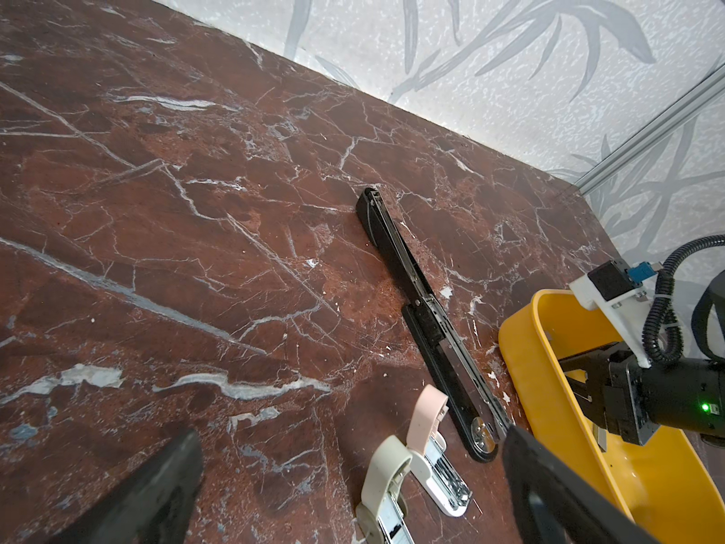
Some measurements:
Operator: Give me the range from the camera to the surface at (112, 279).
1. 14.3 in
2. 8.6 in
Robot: 2
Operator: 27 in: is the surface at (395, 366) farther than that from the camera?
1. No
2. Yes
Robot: 1
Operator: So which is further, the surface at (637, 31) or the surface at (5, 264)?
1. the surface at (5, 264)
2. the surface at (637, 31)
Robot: 2
